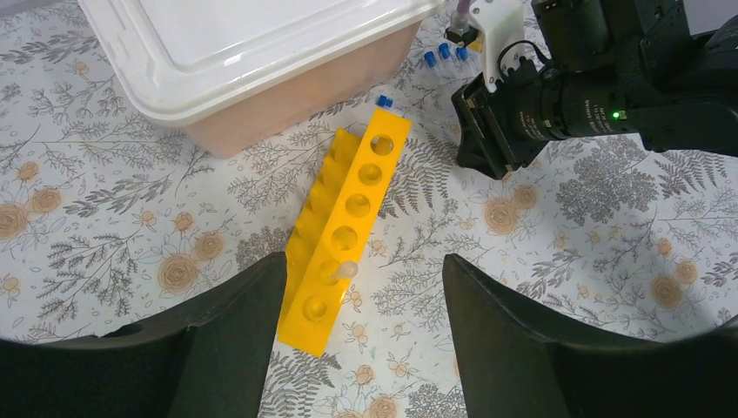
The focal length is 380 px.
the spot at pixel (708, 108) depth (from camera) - 8.4 inches
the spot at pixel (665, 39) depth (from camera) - 9.0 inches
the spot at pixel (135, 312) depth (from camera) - 14.8 inches
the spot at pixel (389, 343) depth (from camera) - 15.6 inches
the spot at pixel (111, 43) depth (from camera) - 11.0 inches
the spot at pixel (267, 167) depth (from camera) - 16.9 inches
